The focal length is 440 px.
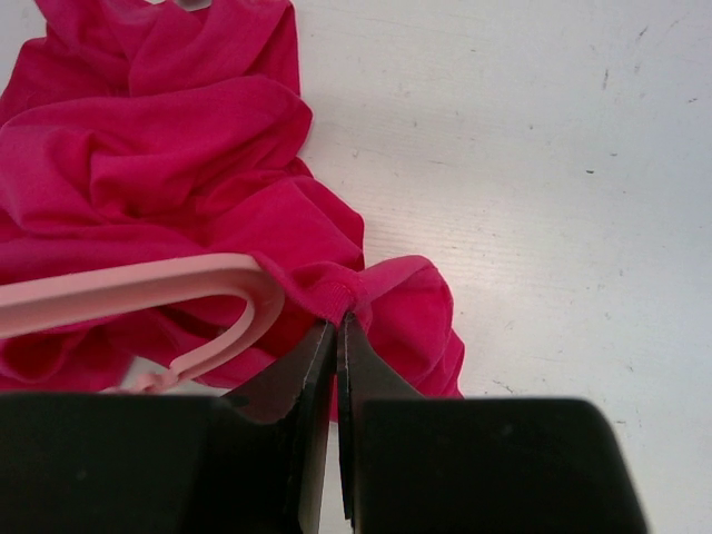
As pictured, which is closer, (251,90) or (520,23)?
(251,90)

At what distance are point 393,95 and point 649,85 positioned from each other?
184 mm

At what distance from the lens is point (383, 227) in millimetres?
302

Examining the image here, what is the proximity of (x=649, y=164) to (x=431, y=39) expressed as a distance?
17.8 cm

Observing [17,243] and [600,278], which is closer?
[17,243]

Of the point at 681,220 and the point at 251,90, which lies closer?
the point at 251,90

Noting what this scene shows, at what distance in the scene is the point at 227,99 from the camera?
25.7 centimetres

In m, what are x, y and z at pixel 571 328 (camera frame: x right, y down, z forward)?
(0.148, 0.038, 0.299)

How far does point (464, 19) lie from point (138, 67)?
222 millimetres

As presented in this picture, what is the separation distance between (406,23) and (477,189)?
0.130 m

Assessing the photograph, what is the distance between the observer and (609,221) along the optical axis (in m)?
0.303

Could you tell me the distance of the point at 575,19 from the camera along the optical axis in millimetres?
310

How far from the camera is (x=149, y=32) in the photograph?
26.1 cm

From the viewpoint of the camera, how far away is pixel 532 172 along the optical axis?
0.304m

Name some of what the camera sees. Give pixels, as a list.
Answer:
- t-shirt (339, 292)

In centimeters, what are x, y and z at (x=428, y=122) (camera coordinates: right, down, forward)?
(5.1, -10.6, 30.6)

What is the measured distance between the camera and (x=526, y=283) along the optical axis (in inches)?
11.82

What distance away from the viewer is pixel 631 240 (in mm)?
302
